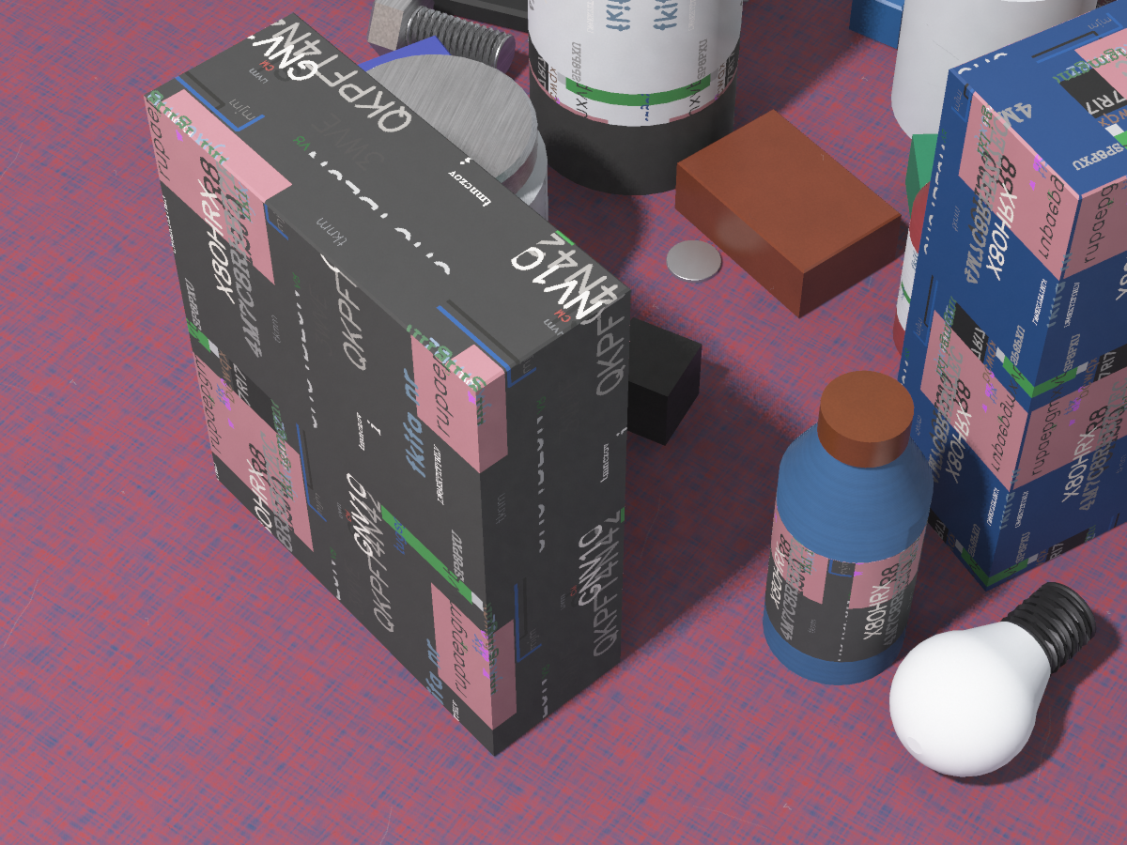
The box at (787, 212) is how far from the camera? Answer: 942 mm.
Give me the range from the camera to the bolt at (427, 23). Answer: 1020 mm.
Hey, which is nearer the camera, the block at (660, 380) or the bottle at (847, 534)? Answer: The bottle.
